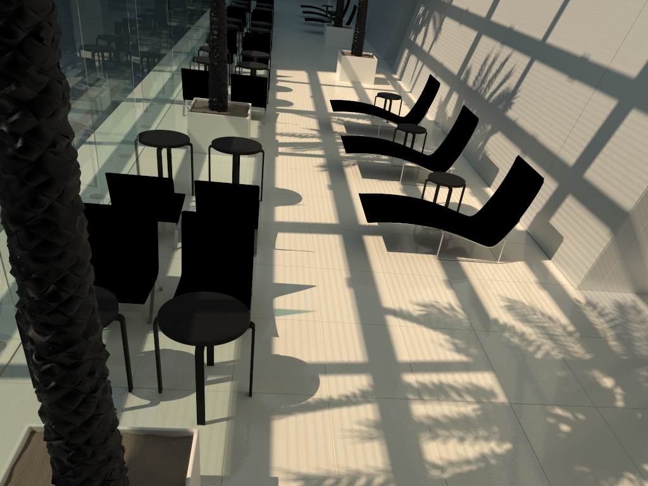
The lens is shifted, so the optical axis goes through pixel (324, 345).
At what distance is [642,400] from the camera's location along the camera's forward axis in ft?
17.0

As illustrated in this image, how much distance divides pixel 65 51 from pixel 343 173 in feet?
15.8

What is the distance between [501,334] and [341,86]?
11.6m

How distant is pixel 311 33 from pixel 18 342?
22.1m

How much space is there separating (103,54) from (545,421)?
5.95m

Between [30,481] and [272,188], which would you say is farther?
[272,188]

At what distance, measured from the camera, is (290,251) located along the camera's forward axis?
6.81m

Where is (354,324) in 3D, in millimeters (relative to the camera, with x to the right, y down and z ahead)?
(308, -212, 5656)

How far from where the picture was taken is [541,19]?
9.25 meters

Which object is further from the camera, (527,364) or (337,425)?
(527,364)

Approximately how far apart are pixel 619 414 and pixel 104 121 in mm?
6351

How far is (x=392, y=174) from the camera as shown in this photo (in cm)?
960

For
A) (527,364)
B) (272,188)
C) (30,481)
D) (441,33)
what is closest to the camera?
(30,481)

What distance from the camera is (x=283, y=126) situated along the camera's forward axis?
11233 millimetres

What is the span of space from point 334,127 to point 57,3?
7.04 m

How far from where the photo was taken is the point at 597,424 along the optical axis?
4829 millimetres

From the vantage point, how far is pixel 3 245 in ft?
14.2

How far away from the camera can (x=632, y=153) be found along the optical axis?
21.1 ft

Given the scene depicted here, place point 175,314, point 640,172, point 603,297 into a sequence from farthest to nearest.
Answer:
point 603,297
point 640,172
point 175,314

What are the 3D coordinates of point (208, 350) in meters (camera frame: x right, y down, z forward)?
(-1.00, 0.04, 4.77)

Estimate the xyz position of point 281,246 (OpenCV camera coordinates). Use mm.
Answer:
(-534, -1239, 6892)

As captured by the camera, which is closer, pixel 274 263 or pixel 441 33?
pixel 274 263

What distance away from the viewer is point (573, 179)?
7399 millimetres
